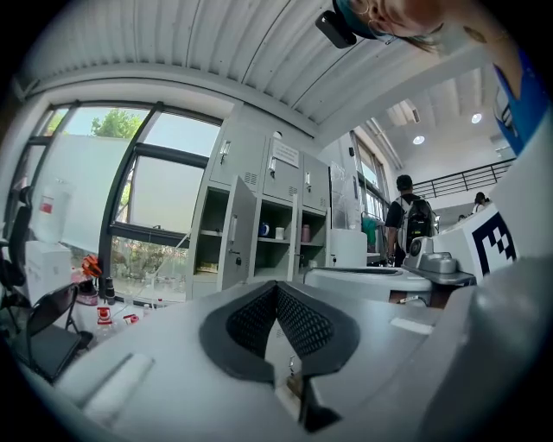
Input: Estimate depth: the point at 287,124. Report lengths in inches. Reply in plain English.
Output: Approximately 61.5 inches.
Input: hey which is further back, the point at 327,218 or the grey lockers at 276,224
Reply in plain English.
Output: The grey lockers at 276,224 is the more distant one.
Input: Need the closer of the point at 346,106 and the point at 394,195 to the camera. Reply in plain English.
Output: The point at 346,106, it seems.
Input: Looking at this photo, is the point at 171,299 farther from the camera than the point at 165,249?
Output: nope
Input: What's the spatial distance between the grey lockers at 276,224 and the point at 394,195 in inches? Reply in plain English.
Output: About 236.0 inches apart.
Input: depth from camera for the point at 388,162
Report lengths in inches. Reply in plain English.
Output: It's about 182.1 inches away.
